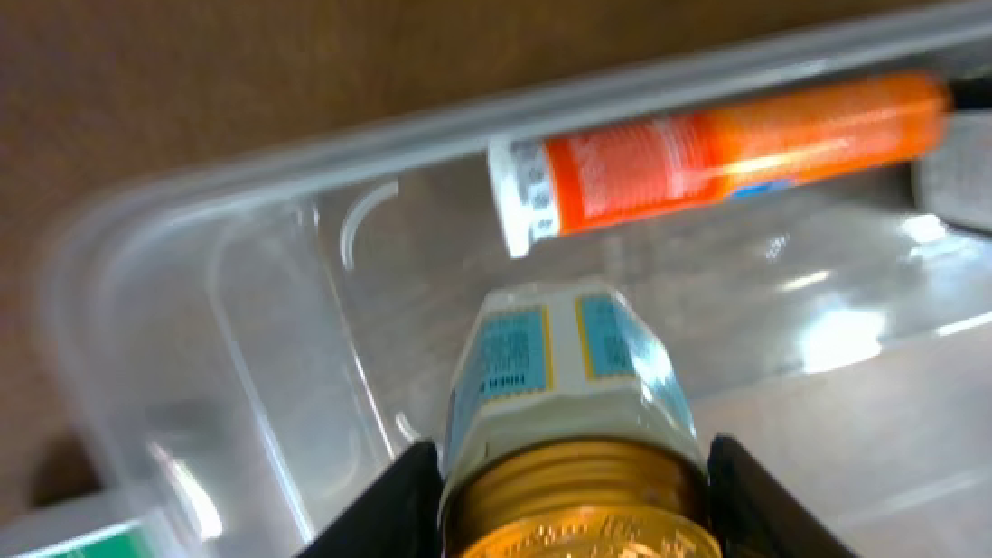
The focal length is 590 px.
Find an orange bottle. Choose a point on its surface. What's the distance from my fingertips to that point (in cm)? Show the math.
Where the fingertips would meet: at (575, 471), depth ~ 9.5 cm
Orange bottle: at (604, 177), depth ~ 15.8 cm
Forward = object depth - fingertip depth = 15.8 - 9.5 = 6.3 cm
Right of the fingertips ~ 0.7 cm
Down from the fingertips ~ -5.7 cm
Distance = sqrt(forward**2 + right**2 + down**2) = sqrt(6.3**2 + 0.7**2 + (-5.7)**2) = 8.5 cm
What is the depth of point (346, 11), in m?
0.170
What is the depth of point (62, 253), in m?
0.173
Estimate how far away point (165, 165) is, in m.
0.172
